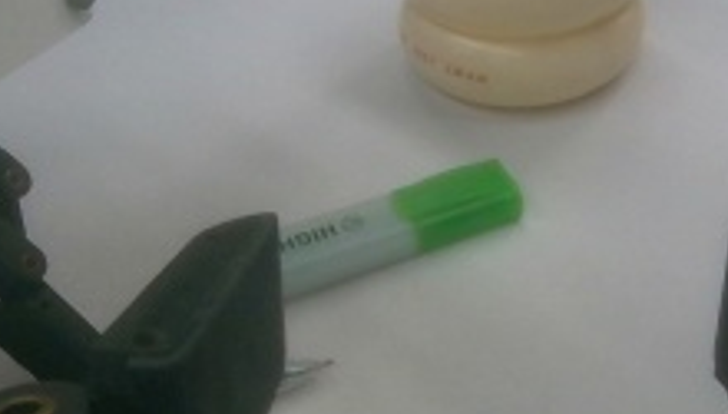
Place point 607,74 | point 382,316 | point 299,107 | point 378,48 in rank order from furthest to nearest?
point 378,48, point 299,107, point 607,74, point 382,316

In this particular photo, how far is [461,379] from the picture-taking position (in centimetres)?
20.5

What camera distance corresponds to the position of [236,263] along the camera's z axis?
8.6 centimetres

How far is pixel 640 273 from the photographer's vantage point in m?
0.221

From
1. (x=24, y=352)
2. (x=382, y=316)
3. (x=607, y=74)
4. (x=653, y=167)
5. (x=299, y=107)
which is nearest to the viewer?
(x=24, y=352)

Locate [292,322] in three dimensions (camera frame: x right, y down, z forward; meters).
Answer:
(-0.022, 0.036, 0.228)

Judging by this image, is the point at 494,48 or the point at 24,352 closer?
the point at 24,352

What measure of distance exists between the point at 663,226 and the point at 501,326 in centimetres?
6.8

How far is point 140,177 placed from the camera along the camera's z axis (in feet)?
0.951

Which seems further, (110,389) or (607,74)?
(607,74)

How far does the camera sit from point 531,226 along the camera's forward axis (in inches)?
9.53

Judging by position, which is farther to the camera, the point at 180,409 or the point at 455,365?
the point at 455,365

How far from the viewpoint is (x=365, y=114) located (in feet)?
0.983

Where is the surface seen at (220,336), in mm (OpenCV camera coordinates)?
(-15, 13, 77)

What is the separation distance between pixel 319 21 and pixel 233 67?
0.051m

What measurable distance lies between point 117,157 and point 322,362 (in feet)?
0.460

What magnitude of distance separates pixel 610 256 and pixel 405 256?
6.7 cm

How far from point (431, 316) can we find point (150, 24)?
0.236 metres

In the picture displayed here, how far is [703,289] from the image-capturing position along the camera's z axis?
21.3 centimetres

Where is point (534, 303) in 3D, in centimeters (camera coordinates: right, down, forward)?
(5.3, 3.0, 21.9)

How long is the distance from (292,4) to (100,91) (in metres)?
0.103

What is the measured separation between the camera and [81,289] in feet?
0.823

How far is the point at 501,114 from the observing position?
0.288 metres
